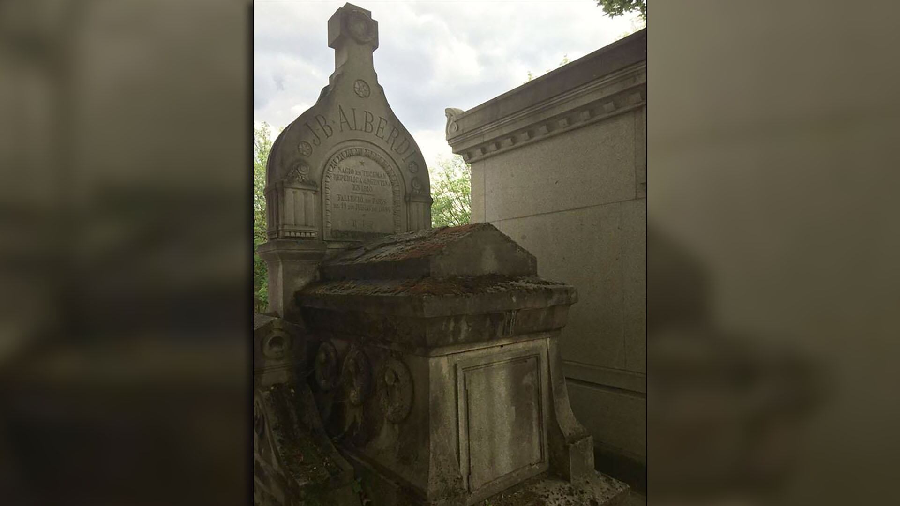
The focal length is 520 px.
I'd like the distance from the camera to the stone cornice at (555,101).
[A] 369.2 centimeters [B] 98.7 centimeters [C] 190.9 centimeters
A
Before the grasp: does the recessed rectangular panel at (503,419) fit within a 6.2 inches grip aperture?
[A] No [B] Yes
A
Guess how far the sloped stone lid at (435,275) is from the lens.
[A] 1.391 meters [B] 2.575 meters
B
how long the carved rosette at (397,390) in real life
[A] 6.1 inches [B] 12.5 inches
B
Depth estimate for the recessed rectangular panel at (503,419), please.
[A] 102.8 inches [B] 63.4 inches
A
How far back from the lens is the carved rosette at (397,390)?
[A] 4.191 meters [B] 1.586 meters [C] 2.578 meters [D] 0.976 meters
C
